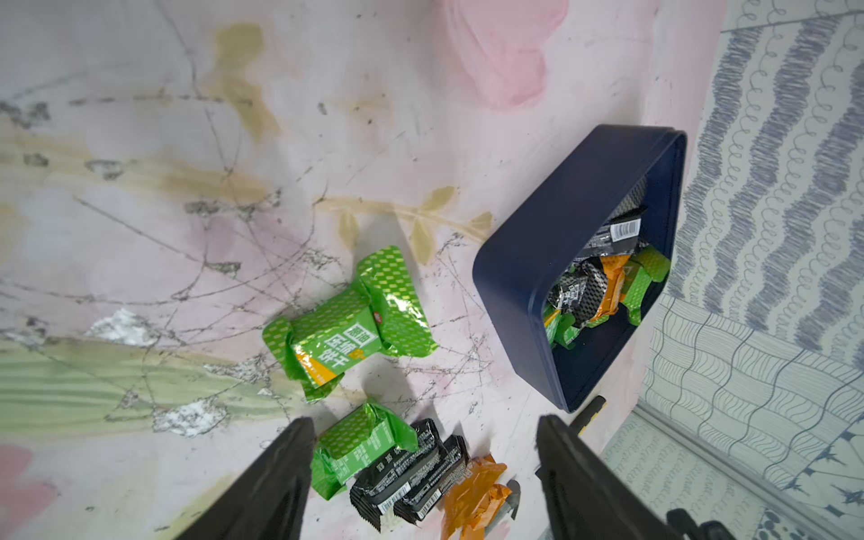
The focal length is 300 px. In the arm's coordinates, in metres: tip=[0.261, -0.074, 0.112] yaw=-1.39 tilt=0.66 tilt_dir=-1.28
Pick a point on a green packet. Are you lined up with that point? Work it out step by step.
Green packet: at (370, 319)
Where the gripper would land if lowered vertically: (328, 315)
Offset right in the image ≈ 0.019 m
Offset up in the image ≈ -0.007 m
Image right, in the arm's axes = (cos(yaw), sin(yaw)) = (cos(-1.39), sin(-1.39)) = (0.180, -0.984)
Image up, in the arm's axes = (-sin(yaw), cos(yaw)) = (0.984, 0.180)
Move = offset right × image right + offset up × image up = 0.019 × (0.180, -0.984) + (-0.007) × (0.984, 0.180) = (-0.003, -0.020) m
Goal = tip + move = (0.261, -0.074) + (-0.003, -0.020) = (0.258, -0.094) m
Length of the move = √((-0.003)² + (-0.020)²) = 0.02022 m
Lined up (within 0.02 m)? 0.02022 ≥ 0.02, so no
